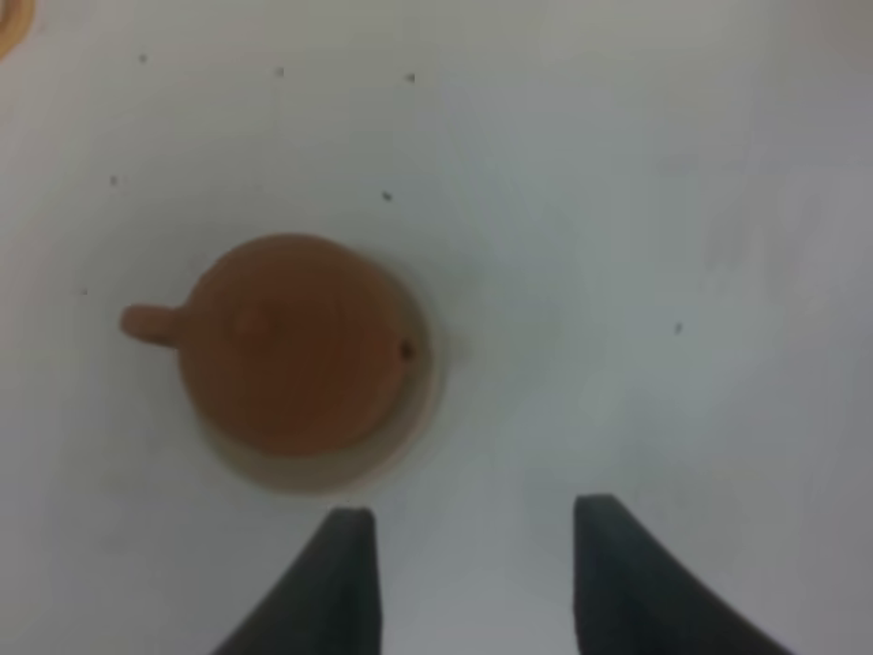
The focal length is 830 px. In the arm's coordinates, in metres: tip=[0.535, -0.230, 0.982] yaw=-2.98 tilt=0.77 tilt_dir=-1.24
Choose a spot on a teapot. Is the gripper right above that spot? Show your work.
Teapot: pixel (293, 340)
Where the gripper would land: (514, 605)
Gap right in the picture ≈ -0.075 m
Gap up in the picture ≈ 0.089 m
Picture right, in the arm's axes = (cos(yaw), sin(yaw)) = (cos(-2.98), sin(-2.98)) = (-0.987, -0.161)
Picture up, in the arm's axes = (-sin(yaw), cos(yaw)) = (0.161, -0.987)
Move = gap right × picture right + gap up × picture up = -0.075 × (-0.987, -0.161) + 0.089 × (0.161, -0.987) = (0.088, -0.076) m
Goal = tip + move = (0.535, -0.230) + (0.088, -0.076) = (0.623, -0.306) m
Distance to move = √(0.088² + (-0.076)²) = 0.116 m
Lined up (within 0.02 m)? 0.116 ≥ 0.02, so no
